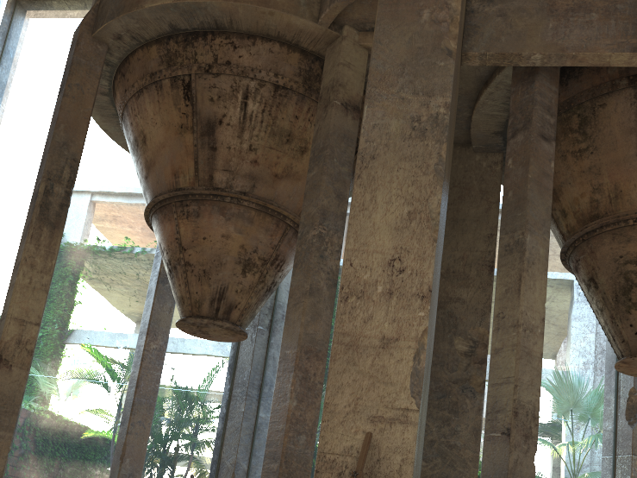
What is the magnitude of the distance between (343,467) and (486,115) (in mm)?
5259

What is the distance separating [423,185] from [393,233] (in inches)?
16.2

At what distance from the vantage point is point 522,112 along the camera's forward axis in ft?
23.9

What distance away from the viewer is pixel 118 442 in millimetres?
9623

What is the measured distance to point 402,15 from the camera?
239 inches

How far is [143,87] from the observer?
335 inches

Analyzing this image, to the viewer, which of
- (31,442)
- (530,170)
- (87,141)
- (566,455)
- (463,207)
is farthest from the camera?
(566,455)

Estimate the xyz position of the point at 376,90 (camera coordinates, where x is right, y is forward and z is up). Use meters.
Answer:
(0.42, 5.83, 1.08)

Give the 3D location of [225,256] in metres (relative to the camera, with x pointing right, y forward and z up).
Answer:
(-1.00, 8.18, -0.19)

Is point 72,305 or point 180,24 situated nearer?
point 180,24

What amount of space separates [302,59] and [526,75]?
2.25 m

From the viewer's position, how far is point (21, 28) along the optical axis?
40.9 m

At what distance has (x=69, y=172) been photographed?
788 cm

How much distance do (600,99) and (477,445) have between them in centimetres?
368

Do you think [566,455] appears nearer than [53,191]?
No

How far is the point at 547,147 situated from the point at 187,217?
146 inches

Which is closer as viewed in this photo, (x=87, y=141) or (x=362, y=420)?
(x=362, y=420)

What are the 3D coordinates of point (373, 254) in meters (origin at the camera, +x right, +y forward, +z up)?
(0.38, 5.27, -0.11)

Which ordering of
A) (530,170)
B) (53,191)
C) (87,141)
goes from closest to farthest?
(530,170) → (53,191) → (87,141)

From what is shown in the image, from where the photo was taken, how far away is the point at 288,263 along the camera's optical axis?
871 centimetres

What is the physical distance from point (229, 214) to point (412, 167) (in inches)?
123

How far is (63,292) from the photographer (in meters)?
43.8

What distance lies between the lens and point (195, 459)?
38104mm
